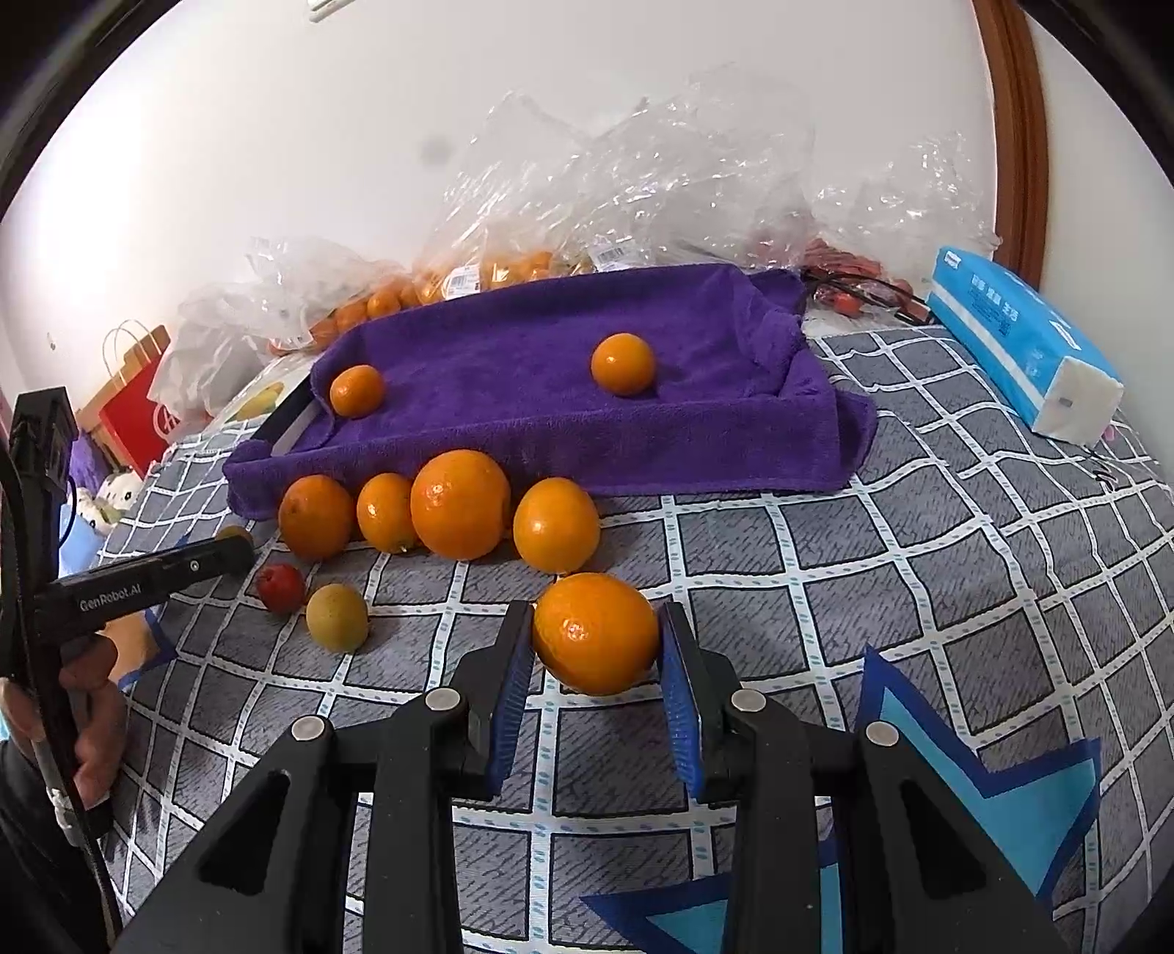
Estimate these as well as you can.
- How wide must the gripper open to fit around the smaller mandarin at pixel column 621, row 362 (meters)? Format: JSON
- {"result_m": 0.034}
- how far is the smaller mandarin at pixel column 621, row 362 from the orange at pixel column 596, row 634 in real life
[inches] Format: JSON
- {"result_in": 6.3}
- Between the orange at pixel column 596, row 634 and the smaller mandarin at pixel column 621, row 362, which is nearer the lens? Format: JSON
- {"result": "orange"}
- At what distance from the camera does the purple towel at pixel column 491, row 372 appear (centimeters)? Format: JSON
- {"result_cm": 28.9}
